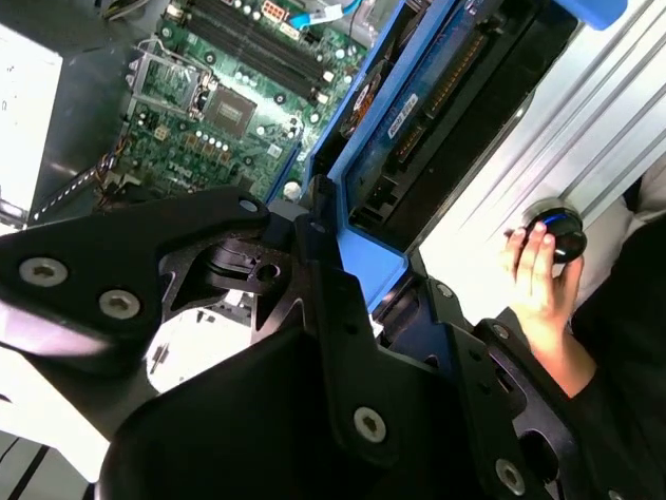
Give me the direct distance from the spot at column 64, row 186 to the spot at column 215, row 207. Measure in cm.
That's roughly 34.1 cm.
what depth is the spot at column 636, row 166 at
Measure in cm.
The spot at column 636, row 166 sits about 47.2 cm away.
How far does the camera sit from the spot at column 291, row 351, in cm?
Somewhere near 8.1 cm.
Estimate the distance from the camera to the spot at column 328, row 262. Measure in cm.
About 10.5 cm from the camera.
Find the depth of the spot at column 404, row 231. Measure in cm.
Somewhere near 14.0 cm.
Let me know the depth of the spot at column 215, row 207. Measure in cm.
The spot at column 215, row 207 sits about 10.1 cm away.
